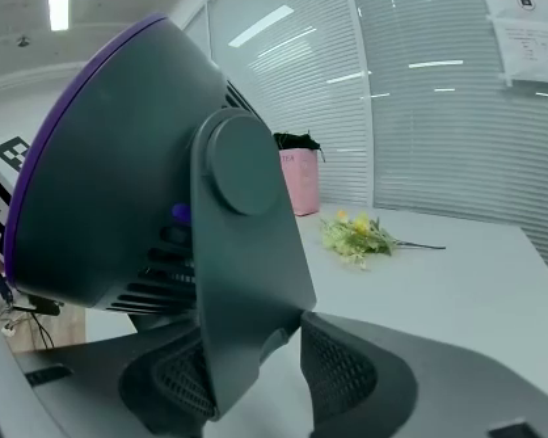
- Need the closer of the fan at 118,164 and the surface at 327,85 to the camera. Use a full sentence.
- Of the fan at 118,164 and the surface at 327,85, the camera is closer to the fan at 118,164.
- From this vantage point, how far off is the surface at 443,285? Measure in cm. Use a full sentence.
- The surface at 443,285 sits 31.6 cm from the camera.
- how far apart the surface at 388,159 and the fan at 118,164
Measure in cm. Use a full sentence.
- The direct distance between the surface at 388,159 and the fan at 118,164 works out to 90.6 cm.
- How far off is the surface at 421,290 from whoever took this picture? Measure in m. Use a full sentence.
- The camera is separated from the surface at 421,290 by 0.319 m.
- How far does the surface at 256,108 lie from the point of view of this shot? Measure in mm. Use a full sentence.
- The surface at 256,108 appears at a camera distance of 1131 mm.
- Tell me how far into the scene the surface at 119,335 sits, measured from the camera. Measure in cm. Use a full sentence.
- Seen from the camera, the surface at 119,335 lies at a depth of 26.0 cm.
